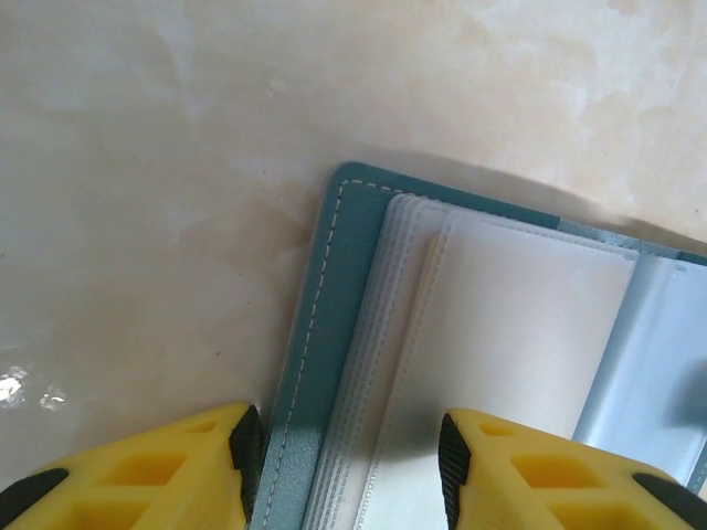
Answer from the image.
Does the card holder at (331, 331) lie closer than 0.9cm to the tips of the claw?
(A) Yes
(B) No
B
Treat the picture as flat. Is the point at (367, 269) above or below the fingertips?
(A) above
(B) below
A
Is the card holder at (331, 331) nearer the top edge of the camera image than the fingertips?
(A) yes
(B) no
A
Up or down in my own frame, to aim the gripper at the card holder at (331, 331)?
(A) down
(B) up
B
